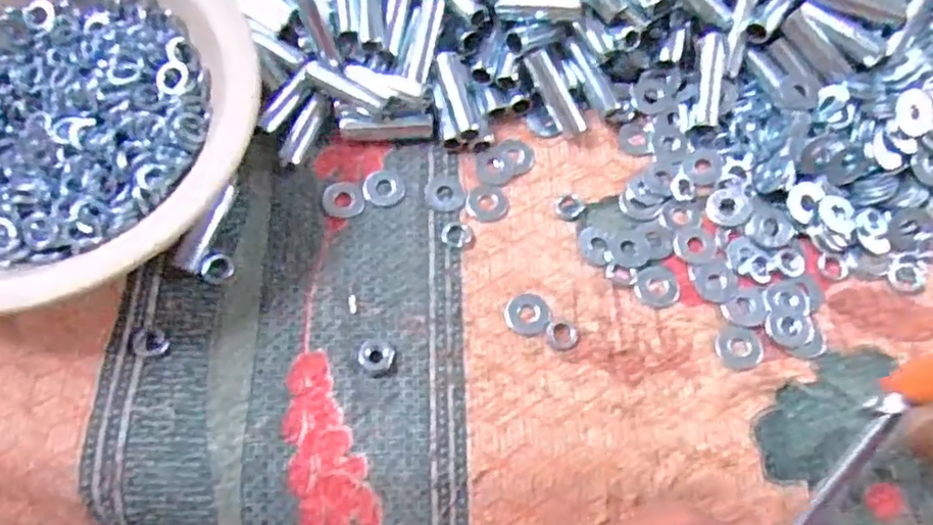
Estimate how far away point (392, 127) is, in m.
0.289
